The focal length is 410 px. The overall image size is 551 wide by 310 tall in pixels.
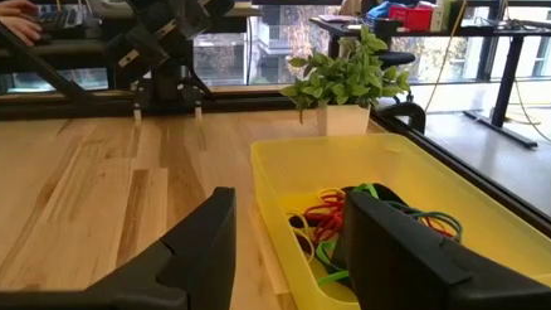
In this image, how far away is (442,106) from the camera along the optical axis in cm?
365.7

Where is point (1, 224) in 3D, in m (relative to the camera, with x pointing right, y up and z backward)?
(-0.277, -0.071, -0.401)

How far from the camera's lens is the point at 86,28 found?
1068 mm

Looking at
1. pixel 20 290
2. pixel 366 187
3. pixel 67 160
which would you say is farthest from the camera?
pixel 67 160

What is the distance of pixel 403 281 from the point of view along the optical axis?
0.07 metres

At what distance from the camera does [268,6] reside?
3.41 metres

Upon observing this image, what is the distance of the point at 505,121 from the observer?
335.8 centimetres

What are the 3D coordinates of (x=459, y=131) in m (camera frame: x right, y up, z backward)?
(1.430, 0.185, -3.214)

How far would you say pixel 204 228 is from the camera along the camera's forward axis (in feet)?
0.26

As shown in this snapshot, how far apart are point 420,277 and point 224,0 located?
55.8 centimetres

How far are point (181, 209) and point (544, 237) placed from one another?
32.9 cm

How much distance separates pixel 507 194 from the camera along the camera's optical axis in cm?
46.7

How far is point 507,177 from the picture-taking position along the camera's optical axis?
2512 millimetres

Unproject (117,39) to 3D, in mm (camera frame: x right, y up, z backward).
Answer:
(-215, 157, -536)

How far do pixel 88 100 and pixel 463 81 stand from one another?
3818mm

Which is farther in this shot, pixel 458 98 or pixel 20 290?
pixel 458 98

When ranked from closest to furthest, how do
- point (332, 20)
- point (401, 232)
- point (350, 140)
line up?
point (401, 232) → point (350, 140) → point (332, 20)

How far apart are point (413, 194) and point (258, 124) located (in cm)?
31.1

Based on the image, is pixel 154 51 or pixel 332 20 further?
pixel 332 20

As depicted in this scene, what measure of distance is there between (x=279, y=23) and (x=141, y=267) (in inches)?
142.45

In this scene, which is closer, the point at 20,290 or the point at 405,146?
the point at 20,290

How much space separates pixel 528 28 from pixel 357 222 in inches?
126.15

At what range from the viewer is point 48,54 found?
3.226 ft
